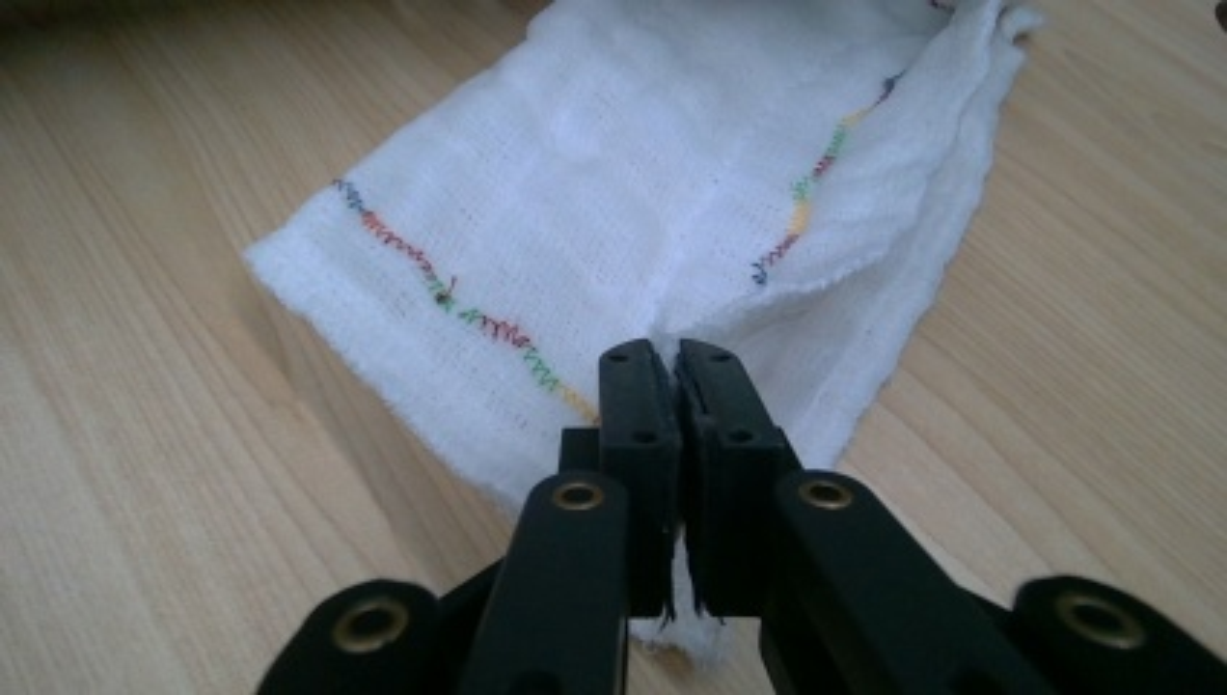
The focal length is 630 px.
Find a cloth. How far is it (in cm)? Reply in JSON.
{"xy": [701, 172], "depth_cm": 18.1}
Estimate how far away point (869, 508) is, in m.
0.065
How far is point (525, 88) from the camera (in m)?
0.179
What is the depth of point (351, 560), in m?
0.126
